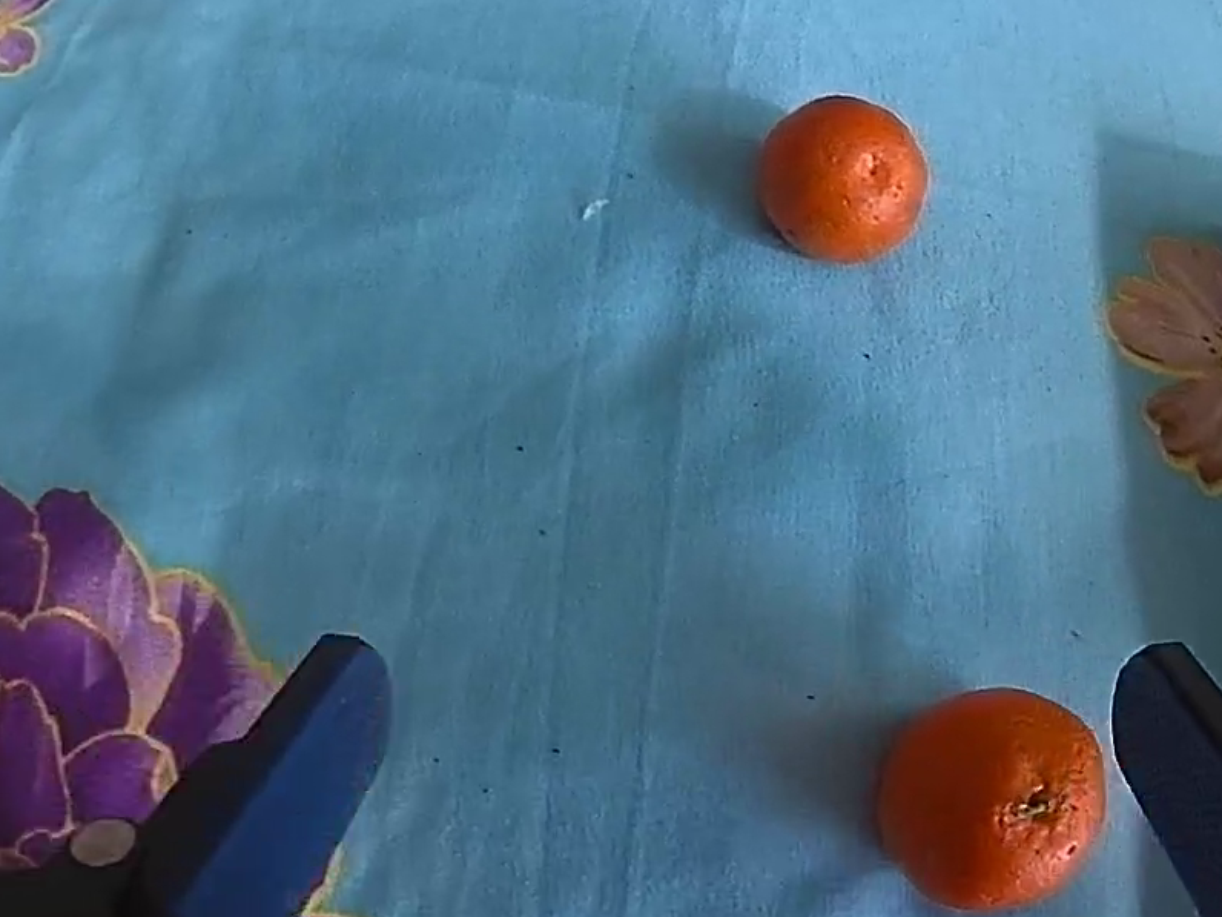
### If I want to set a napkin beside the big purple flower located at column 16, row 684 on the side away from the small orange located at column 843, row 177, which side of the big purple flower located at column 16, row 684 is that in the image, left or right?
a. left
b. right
a. left

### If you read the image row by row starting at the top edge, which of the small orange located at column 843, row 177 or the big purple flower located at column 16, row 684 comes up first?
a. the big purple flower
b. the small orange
b. the small orange

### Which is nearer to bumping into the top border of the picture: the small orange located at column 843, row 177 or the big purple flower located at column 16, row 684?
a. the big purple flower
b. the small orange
b. the small orange

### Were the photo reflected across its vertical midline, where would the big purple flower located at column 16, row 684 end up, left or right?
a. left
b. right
b. right

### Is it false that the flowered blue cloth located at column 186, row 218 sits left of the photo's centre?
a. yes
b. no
b. no

